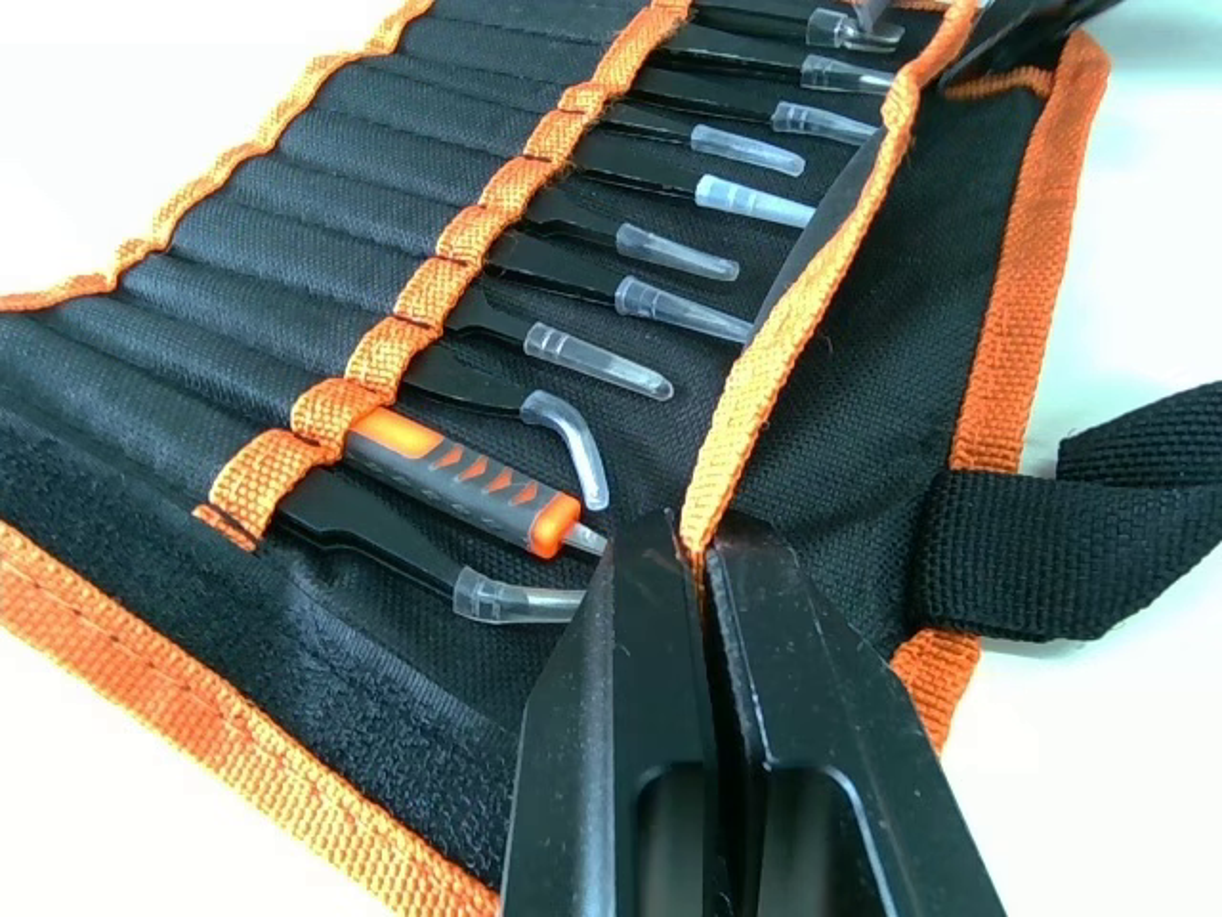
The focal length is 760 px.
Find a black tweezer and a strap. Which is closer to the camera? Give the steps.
Black tweezer: pixel (707, 48), depth ~ 17.1 cm
Strap: pixel (1024, 558), depth ~ 10.2 cm
Compare the depths: 10.2 < 17.1
Answer: strap
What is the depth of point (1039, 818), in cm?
8.9
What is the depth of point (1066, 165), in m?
0.139
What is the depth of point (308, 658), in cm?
9.9
